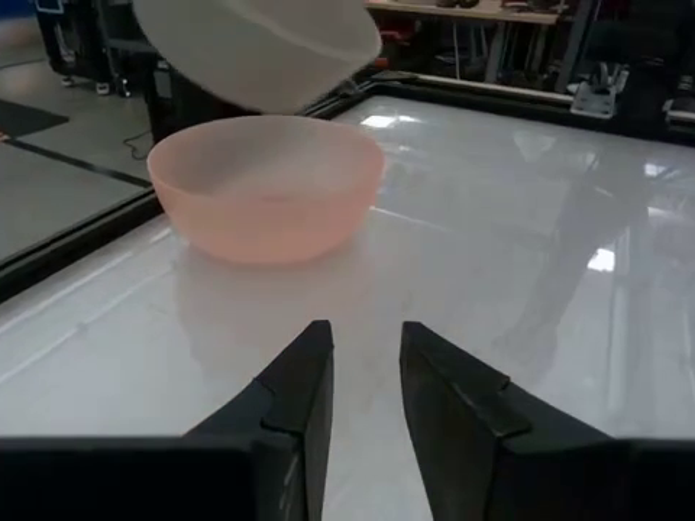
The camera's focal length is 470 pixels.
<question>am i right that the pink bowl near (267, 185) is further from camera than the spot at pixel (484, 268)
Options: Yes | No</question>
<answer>Yes</answer>
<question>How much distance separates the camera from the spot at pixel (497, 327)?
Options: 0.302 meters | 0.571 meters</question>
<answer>0.302 meters</answer>
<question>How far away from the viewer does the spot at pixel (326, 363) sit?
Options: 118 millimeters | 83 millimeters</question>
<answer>83 millimeters</answer>
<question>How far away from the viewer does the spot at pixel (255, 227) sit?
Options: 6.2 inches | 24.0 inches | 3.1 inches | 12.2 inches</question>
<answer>12.2 inches</answer>
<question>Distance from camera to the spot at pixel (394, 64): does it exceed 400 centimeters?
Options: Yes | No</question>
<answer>No</answer>
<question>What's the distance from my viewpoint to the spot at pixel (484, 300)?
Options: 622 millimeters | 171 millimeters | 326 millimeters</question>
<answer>326 millimeters</answer>
